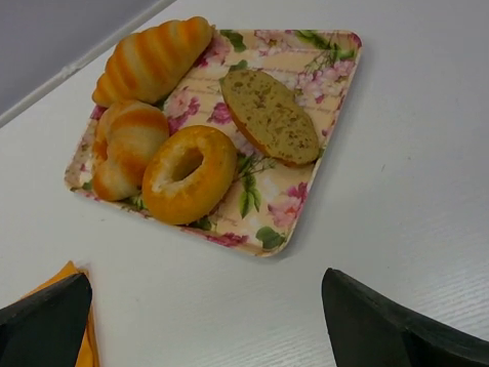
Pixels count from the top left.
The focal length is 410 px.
[request] For a narrow frame that holds only half the photo, right or left, which half should go in so the ridged croissant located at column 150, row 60 is excluded?
[reply] Right.
[request] Cropping in from just one edge, from which edge, bottom or top, would the golden doughnut survive longer than the ridged croissant?
[reply] Top.
[request] Which way must the camera pan, left or right, for the ridged croissant to leave the frame without ever passing the middle?
[reply] Right.
